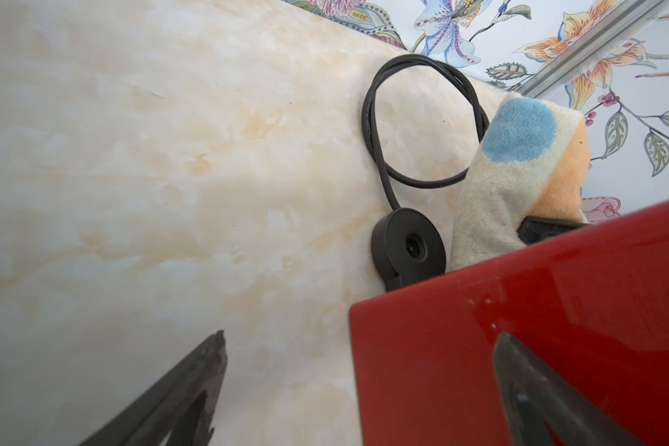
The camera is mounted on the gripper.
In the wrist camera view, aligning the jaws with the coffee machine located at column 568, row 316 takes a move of 6 centimetres to the right and 2 centimetres up.
